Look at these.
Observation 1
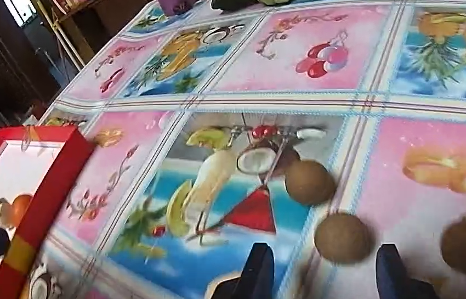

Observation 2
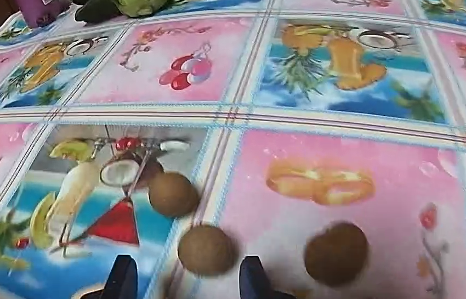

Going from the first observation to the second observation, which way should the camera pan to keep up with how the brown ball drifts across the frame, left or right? left
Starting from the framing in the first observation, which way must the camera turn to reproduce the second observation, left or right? right
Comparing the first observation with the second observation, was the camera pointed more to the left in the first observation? yes
